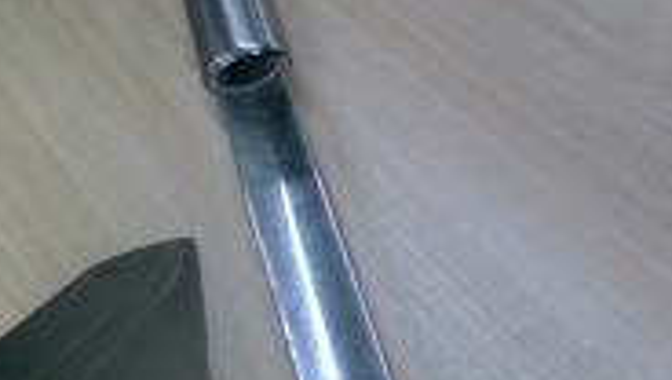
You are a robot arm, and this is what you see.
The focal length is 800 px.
### Could you figure out which of pixel 1,42 and pixel 275,363 is farther away?
Pixel 1,42

### How far off is pixel 494,118 from whoever took this picture? (in cm)
18.8 centimetres

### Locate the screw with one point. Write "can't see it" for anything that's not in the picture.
can't see it

### Does this frame include the flat shaft? Write 1 for yes and 0 for no.
1

